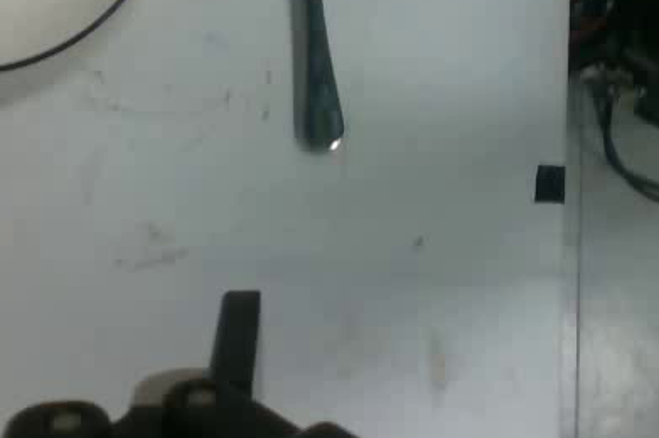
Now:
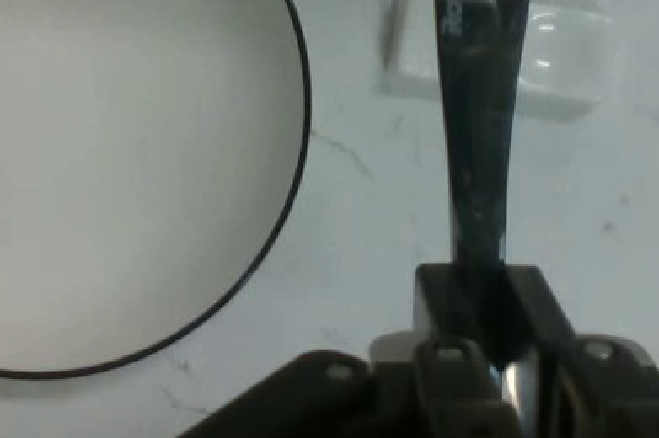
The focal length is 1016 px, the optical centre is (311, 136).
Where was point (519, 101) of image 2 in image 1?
out of view
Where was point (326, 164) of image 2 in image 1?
out of view
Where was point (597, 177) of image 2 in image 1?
out of view
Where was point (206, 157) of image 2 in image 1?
out of view
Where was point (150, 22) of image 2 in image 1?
out of view
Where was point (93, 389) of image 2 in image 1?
[27, 99]
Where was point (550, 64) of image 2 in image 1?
out of view
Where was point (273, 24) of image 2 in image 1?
out of view
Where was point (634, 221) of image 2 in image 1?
out of view
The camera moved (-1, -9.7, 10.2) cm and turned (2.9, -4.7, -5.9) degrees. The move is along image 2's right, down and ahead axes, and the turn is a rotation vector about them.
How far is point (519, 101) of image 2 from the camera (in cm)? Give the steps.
Match in image 1: out of view, so can't triangulate
Depth ≈ 35.9 cm
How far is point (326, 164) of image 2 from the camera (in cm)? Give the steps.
Match in image 1: out of view, so can't triangulate
Depth ≈ 36.8 cm
